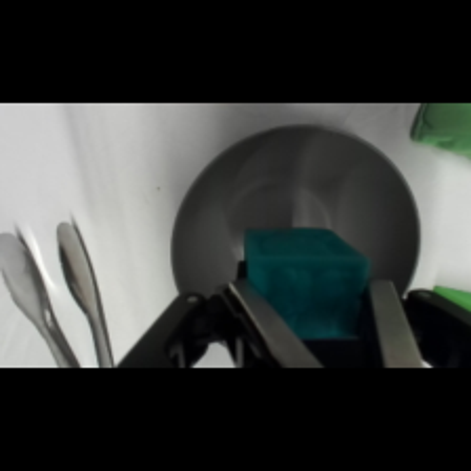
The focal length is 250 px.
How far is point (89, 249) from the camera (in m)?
0.24
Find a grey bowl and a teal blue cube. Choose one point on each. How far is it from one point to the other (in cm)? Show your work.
Grey bowl: pixel (293, 175), depth ≈ 22.2 cm
Teal blue cube: pixel (314, 280), depth ≈ 11.1 cm
Offset across the image ≈ 7.5 cm
Depth offset = 22.2 - 11.1 = 11.1 cm
Straight-line distance = √(offset across the image² + depth offset²) = √(7.5² + 11.1²) = 13.4 cm
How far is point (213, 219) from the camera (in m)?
0.22
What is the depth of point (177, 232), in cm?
17.9
